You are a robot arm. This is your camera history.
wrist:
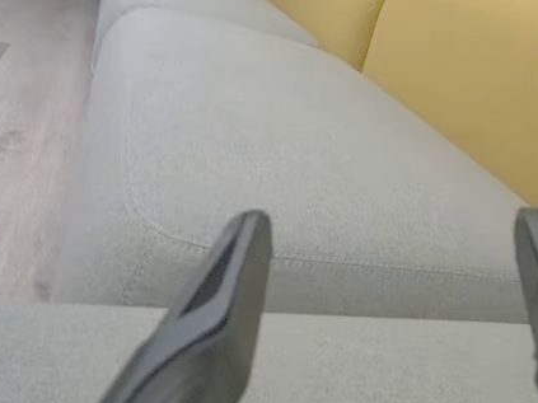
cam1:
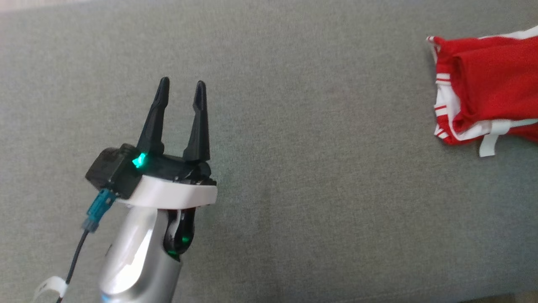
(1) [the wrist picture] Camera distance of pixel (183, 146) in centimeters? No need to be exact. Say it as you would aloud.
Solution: Sixty-five centimetres.
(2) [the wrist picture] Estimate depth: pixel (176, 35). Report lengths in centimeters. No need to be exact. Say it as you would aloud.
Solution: One hundred fourteen centimetres.
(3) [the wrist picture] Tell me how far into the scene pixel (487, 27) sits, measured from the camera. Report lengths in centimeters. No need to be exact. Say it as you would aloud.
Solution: One hundred eight centimetres.
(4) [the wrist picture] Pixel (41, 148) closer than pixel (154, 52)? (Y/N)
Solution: N.
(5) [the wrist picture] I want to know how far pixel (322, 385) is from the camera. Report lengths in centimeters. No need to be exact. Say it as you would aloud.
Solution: Thirty-one centimetres.
